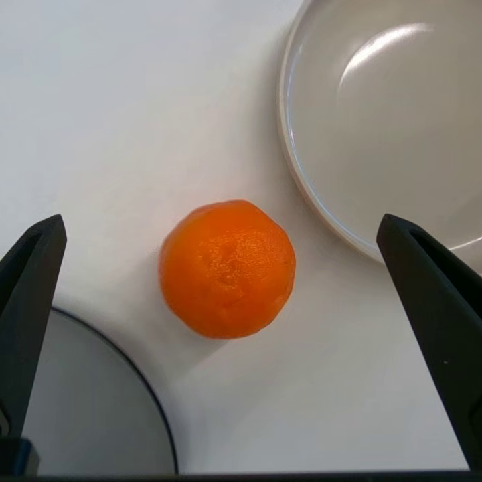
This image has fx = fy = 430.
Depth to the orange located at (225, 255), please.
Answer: About 20.1 centimetres
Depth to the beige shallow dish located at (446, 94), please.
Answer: About 28.0 centimetres
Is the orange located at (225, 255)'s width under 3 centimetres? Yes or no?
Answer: No
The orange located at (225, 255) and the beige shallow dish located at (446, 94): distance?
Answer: About 19.8 centimetres
